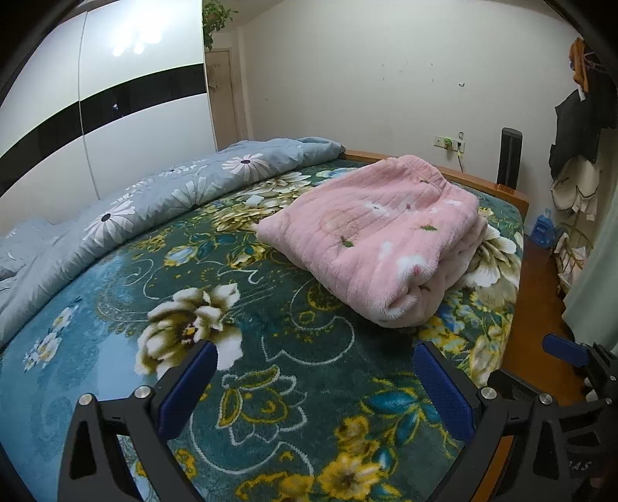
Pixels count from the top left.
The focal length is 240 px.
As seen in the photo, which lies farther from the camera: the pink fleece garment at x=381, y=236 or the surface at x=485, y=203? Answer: the surface at x=485, y=203
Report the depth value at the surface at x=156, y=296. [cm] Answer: approx. 30 cm
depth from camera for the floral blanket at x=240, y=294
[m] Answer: approx. 0.29 m
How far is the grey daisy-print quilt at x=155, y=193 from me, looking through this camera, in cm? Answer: approx. 54 cm
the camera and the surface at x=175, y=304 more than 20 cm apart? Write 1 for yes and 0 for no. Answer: 1
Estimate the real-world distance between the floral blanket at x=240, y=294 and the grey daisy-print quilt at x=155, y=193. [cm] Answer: approx. 50 cm
